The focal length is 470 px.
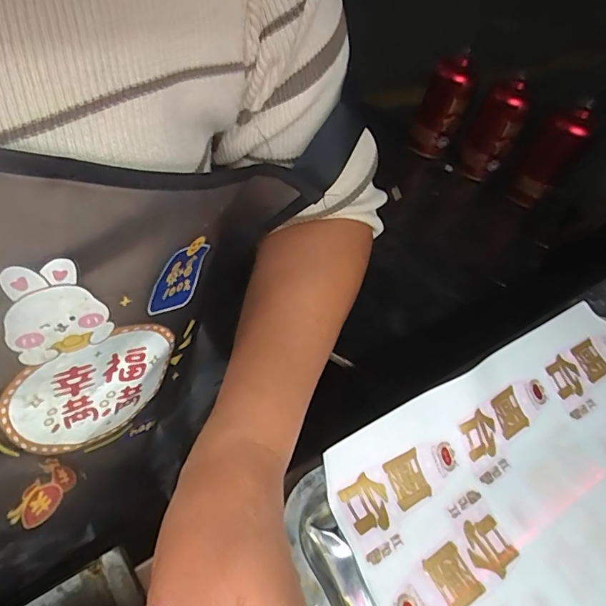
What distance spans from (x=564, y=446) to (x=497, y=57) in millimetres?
724

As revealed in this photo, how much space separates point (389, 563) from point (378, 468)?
5.1cm

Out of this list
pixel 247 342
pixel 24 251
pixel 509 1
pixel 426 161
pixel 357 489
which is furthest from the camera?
pixel 426 161

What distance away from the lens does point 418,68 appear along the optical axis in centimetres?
89.8

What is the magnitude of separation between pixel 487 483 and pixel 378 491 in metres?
0.08

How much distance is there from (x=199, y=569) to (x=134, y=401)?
127 mm

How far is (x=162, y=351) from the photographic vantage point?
253 millimetres

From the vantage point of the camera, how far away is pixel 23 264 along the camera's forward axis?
174mm

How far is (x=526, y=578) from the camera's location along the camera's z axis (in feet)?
0.92

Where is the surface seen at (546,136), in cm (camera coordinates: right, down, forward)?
(41.1, -28.2, 79.4)

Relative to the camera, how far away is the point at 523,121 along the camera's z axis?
0.83 meters

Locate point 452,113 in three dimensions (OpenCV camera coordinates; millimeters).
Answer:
(268, -340, 841)

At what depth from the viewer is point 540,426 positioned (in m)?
0.34

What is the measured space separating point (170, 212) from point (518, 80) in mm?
791

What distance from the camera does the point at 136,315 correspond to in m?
0.22

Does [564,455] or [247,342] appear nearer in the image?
[247,342]

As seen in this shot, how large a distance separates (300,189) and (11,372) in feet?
0.55

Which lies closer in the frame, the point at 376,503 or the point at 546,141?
the point at 376,503

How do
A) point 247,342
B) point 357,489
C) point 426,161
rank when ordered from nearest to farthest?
point 247,342
point 357,489
point 426,161

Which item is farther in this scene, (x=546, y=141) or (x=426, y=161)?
(x=426, y=161)

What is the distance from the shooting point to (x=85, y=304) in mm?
196

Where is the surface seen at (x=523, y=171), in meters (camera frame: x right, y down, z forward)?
(0.401, -0.238, 0.854)

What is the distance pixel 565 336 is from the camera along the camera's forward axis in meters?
0.38
